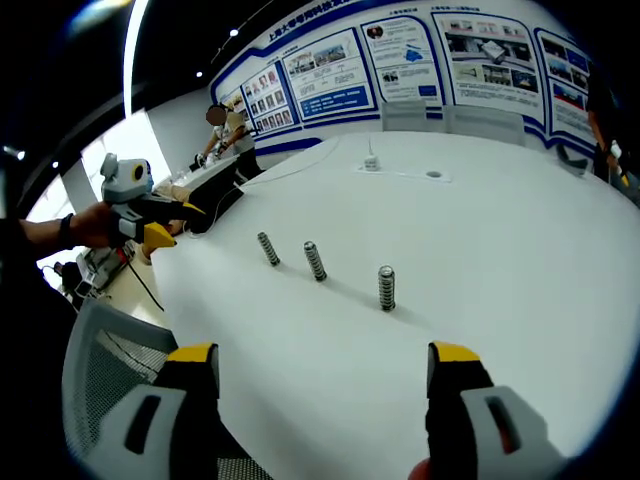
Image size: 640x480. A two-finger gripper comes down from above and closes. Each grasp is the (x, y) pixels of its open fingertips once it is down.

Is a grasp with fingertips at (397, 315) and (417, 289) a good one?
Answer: No

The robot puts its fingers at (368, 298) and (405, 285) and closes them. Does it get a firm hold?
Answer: Yes

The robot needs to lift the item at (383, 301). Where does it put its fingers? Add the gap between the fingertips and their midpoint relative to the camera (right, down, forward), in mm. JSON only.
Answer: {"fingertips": [[368, 292], [405, 289]], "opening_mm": 38, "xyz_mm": [63, 43, 201]}

